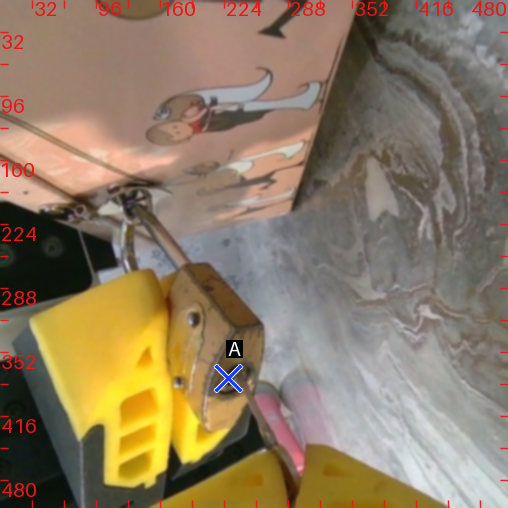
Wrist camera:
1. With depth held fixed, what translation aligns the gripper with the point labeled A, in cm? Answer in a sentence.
Aligning the claw with the point labeled A in the end effector's frame takes 1.3 cm to the left and 1.2 cm up.
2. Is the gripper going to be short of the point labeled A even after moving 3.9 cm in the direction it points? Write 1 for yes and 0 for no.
0
